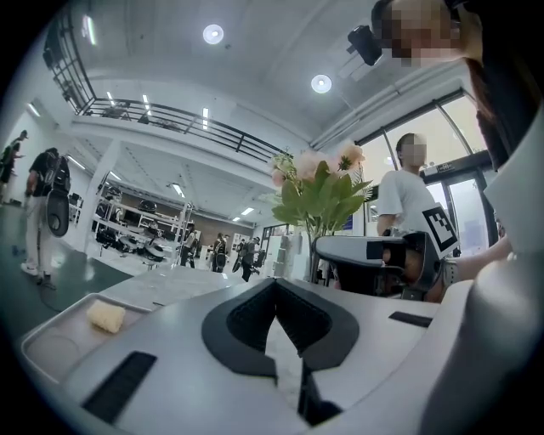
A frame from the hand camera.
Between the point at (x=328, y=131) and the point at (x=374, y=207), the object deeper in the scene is the point at (x=328, y=131).
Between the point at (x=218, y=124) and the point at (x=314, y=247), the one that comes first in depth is the point at (x=314, y=247).
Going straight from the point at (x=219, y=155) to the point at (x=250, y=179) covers 0.77 meters.
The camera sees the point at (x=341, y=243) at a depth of 0.13 meters.
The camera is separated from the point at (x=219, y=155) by 2.21 meters.
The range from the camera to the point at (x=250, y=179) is 2.51 meters.
